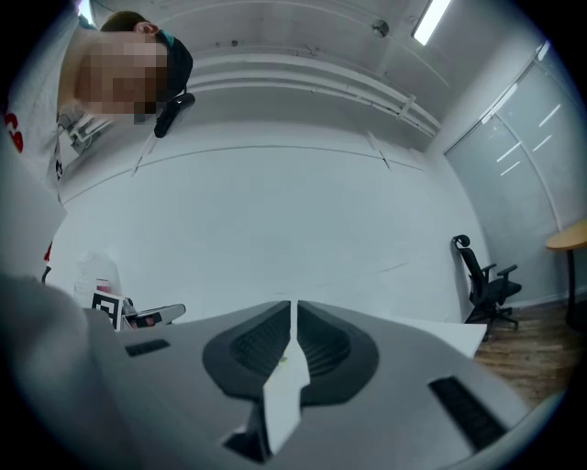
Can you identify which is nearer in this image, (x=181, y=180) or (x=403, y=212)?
(x=181, y=180)

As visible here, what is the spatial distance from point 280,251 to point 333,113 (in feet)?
4.858

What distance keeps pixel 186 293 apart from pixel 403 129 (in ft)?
9.593

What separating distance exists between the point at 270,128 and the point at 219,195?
656 millimetres

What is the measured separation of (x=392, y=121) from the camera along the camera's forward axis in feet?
4.681

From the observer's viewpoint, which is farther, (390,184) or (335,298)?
(390,184)

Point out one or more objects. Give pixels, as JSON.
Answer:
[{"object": "office chair", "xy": [483, 281]}]

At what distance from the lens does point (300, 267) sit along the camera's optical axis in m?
0.605

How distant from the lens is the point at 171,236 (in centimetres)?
52.4

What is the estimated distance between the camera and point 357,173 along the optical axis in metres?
0.876

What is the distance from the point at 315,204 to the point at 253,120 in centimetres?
84.1

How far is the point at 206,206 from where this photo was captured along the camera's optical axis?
1.984 ft

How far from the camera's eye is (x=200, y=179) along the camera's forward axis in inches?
25.18

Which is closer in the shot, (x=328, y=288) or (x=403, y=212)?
(x=328, y=288)

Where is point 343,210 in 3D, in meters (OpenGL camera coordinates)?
(0.280, 0.131, -0.750)

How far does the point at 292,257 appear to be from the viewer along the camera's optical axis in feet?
2.011

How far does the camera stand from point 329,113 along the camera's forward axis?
1.111 meters

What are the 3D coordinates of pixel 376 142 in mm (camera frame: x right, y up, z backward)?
(809, 893, -1096)
